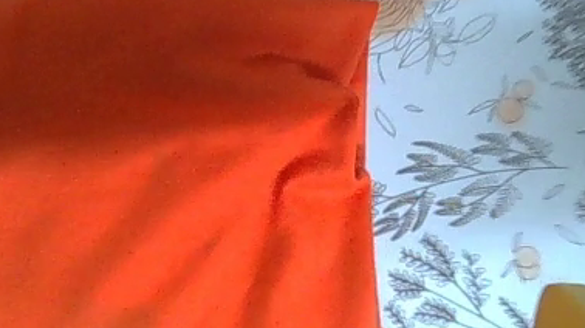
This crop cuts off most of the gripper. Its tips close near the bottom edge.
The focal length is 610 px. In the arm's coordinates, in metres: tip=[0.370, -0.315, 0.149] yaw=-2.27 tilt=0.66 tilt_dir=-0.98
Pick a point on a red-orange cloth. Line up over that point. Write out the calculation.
Red-orange cloth: pixel (109, 149)
Going straight down, the gripper lands at: (192, 263)
Gap right in the picture ≈ -0.025 m
Gap up in the picture ≈ 0.033 m
Picture right, in the arm's axes = (cos(yaw), sin(yaw)) = (cos(-2.27), sin(-2.27)) = (-0.644, -0.765)
Picture up, in the arm's axes = (-sin(yaw), cos(yaw)) = (0.765, -0.644)
Move = gap right · picture right + gap up · picture up = -0.025 · (-0.644, -0.765) + 0.033 · (0.765, -0.644) = (0.041, -0.002) m
Target = tip + move = (0.370, -0.315) + (0.041, -0.002) = (0.411, -0.317) m
Distance to move = √(0.041² + (-0.002)²) = 0.041 m
Lined up before the move (within 0.02 m)? 0.041 ≥ 0.02, so no
